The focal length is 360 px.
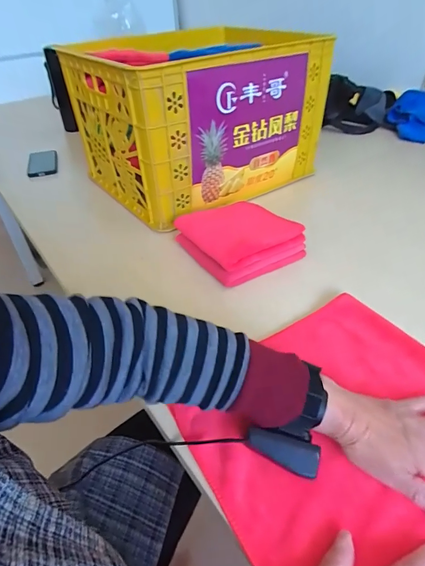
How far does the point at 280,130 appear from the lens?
77.1cm

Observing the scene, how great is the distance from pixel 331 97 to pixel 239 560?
157.4 centimetres

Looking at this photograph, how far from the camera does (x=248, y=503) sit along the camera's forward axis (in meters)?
0.327

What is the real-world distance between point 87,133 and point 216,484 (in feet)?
2.648

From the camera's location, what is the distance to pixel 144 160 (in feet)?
2.108

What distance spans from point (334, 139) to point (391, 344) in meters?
0.978

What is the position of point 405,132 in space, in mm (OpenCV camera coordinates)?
(621, -487, 1170)

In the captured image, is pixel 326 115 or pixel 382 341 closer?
pixel 382 341

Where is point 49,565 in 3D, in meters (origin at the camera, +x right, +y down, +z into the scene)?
(-0.083, 0.144, 0.184)

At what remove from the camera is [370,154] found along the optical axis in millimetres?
1223

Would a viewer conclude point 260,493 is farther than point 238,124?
No

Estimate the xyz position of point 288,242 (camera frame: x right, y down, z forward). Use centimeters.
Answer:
(12.7, -6.9, 61.1)

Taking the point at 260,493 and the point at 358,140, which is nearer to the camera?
the point at 260,493

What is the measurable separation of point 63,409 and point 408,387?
0.371m

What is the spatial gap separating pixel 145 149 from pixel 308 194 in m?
0.854

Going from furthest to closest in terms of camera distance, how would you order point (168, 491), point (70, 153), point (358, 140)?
point (70, 153) → point (358, 140) → point (168, 491)

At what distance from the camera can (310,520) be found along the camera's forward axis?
1.030 ft

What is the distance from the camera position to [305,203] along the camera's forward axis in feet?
4.405

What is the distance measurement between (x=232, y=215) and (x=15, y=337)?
50.0cm

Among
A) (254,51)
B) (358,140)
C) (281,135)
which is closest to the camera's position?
(254,51)

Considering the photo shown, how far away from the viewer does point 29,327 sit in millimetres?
248

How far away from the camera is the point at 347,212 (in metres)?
1.385

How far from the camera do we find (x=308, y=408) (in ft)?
1.083
